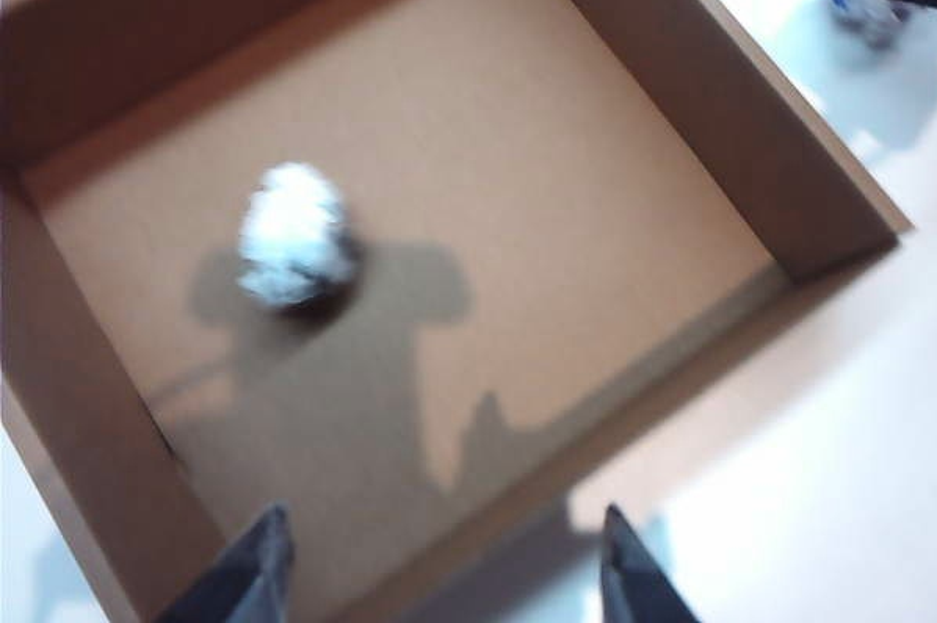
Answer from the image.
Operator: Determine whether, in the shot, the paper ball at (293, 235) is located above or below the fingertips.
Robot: above
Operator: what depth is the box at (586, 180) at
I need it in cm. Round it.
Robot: 24
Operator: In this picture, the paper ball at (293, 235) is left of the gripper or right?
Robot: left
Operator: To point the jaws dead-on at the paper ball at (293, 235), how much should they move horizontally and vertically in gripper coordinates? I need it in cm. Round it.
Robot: 6 left / 2 down
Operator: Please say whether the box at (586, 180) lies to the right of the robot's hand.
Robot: yep
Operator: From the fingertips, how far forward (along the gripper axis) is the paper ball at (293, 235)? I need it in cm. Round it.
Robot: 12
